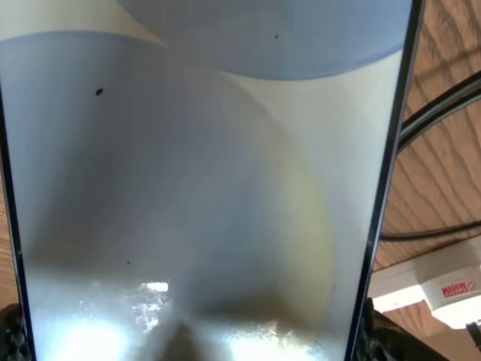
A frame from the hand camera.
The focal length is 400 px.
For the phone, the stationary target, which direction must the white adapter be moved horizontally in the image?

Left

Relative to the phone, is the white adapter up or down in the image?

Down

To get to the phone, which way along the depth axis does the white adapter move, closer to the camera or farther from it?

Closer

